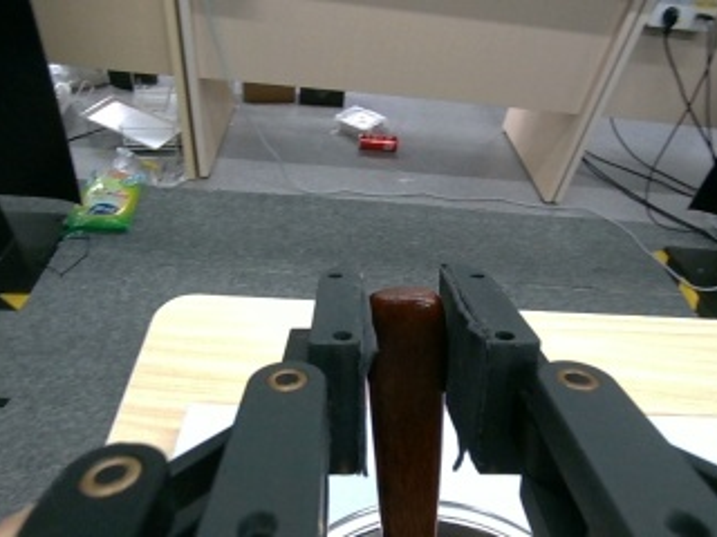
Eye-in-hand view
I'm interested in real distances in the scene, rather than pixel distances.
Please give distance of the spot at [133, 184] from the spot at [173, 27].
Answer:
Somewhere around 47 centimeters.
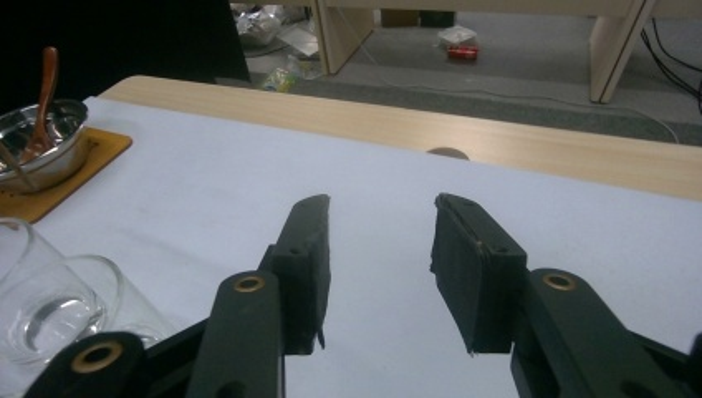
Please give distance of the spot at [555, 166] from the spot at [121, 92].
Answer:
Somewhere around 62 centimeters.
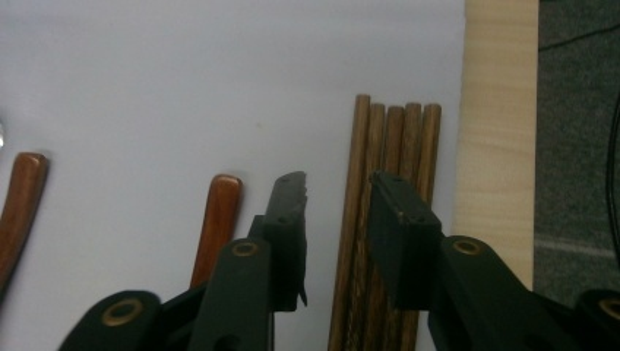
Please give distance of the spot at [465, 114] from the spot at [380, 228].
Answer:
Somewhere around 11 centimeters.
